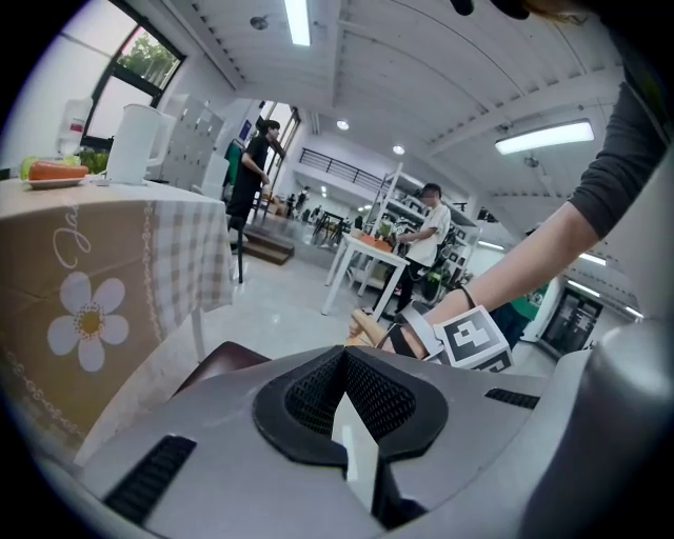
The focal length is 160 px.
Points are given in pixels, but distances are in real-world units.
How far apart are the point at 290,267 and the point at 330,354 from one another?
2.239m

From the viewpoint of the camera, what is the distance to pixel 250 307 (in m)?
1.147

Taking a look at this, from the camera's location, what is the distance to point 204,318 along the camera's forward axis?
0.842 metres

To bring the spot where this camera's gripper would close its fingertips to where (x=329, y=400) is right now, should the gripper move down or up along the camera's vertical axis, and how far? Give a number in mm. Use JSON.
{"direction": "down", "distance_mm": 26}

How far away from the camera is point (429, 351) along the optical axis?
0.161 meters

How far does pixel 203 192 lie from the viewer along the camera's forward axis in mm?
1929

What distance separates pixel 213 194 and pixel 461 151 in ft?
14.006

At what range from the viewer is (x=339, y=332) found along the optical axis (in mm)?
1309

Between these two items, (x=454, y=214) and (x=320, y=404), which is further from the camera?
(x=454, y=214)

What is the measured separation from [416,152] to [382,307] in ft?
9.116

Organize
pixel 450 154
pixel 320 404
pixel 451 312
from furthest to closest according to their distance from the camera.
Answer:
pixel 450 154 → pixel 451 312 → pixel 320 404

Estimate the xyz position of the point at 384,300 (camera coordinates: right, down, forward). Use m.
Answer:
(0.410, 0.296, 1.474)

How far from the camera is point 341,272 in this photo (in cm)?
136.8

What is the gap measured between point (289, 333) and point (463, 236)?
3115 mm

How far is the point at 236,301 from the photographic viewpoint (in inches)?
44.82

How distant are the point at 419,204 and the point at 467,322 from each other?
2601mm

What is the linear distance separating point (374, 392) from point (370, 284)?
7.758 ft

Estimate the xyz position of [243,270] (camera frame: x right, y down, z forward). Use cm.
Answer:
(-110.9, 0.6, 164.4)

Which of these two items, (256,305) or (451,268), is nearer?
(256,305)

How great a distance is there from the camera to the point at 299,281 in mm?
1920

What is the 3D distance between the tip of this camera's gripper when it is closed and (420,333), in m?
0.120

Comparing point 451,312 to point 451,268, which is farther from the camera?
point 451,268

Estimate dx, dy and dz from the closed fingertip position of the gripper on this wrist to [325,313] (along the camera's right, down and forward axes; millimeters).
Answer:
(-156, 356, 1348)

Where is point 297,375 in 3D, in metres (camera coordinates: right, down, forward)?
(-0.021, 0.050, 0.065)

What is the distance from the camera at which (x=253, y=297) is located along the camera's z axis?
128.6cm

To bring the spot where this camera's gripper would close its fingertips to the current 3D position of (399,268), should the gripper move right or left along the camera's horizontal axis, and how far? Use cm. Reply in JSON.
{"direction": "right", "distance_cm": 50.8}

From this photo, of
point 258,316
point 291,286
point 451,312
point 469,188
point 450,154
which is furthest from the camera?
point 469,188
